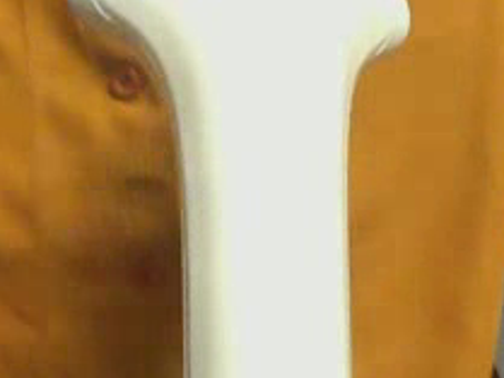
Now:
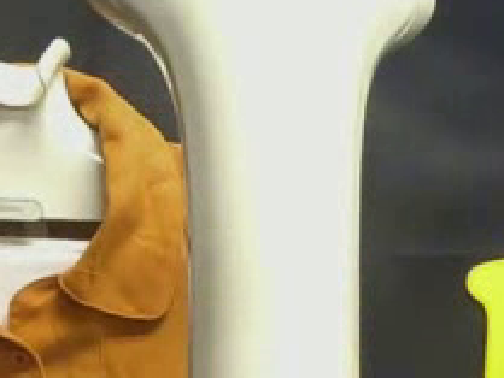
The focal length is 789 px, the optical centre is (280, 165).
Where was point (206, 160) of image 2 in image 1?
moved
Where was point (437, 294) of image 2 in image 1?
out of view
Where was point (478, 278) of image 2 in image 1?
out of view
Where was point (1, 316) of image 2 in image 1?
out of view
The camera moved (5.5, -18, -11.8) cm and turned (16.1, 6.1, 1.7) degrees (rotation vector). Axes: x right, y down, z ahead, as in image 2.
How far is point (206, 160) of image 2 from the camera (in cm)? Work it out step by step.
Match in image 1: it moved, so can't triangulate
Estimated depth ~ 13.6 cm
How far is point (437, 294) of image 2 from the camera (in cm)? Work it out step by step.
Match in image 1: out of view, so can't triangulate
Estimated depth ~ 94.1 cm
